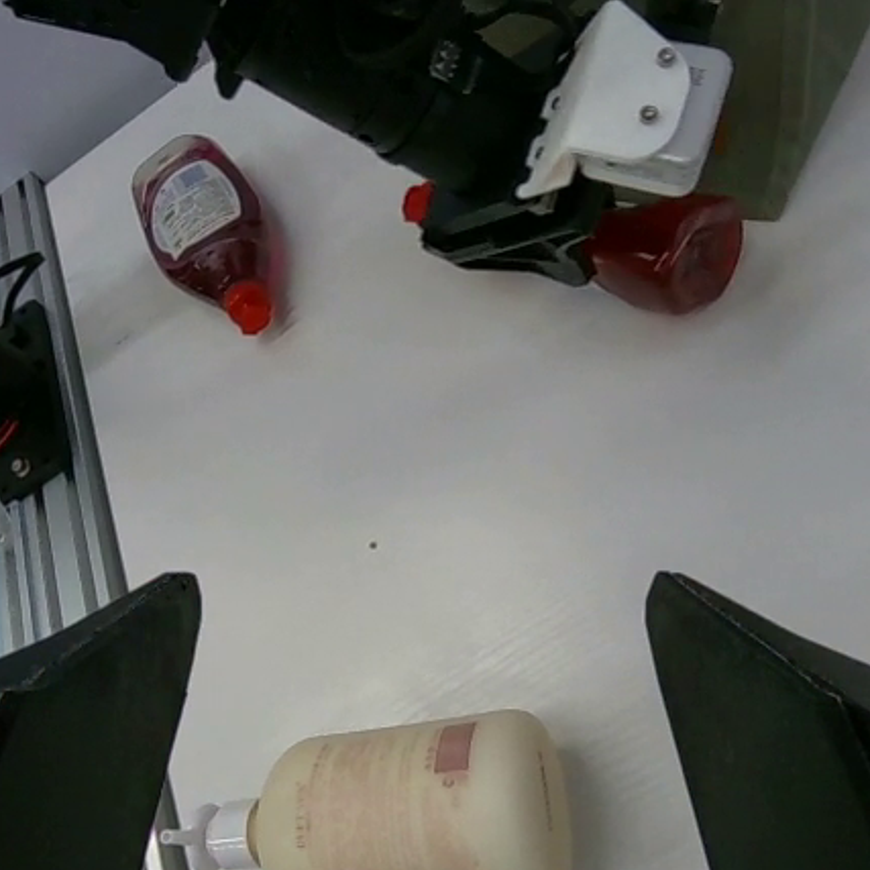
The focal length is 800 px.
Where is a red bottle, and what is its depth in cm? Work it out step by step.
Position in the image: (202, 214)
Edge pixels: (158, 265), (262, 213)
Apparent span = √((262 - 158)² + (265 - 213)²) = 116 px
True span ≈ 8.6 cm
Depth = focal length · true span / apparent span = 800 · 8.6 / 116 = 59.3 cm
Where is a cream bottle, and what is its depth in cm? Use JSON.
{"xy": [432, 818], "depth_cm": 29.4}
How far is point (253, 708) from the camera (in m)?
0.436
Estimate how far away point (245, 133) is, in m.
0.684
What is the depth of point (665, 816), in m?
0.332
